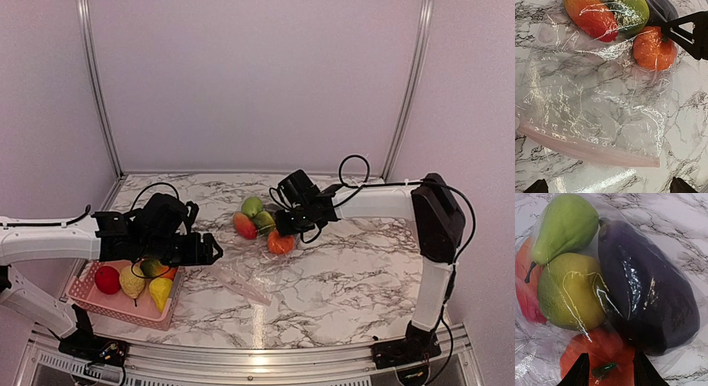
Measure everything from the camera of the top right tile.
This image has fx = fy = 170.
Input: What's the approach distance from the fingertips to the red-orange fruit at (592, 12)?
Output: 7.3in
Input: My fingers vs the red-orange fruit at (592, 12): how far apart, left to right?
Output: 0.9in to the left
